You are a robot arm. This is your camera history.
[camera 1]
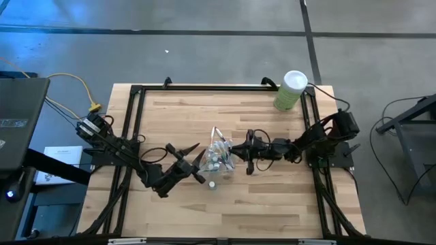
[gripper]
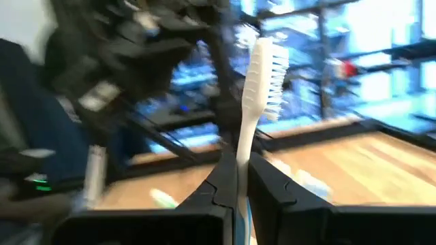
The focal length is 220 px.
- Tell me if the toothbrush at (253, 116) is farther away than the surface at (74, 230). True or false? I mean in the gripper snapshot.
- True.
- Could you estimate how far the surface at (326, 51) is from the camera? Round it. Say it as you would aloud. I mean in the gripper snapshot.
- Three hundred eighteen centimetres.
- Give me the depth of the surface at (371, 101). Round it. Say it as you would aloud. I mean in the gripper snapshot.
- Three hundred thirty-three centimetres.
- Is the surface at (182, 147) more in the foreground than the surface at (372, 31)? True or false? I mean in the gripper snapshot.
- True.
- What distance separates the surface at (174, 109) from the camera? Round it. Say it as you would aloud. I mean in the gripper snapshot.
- One hundred eight centimetres.
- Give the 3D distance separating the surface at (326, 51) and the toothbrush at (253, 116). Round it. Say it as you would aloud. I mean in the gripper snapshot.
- Three hundred fifty-seven centimetres.
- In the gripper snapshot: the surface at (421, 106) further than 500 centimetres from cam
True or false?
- False.
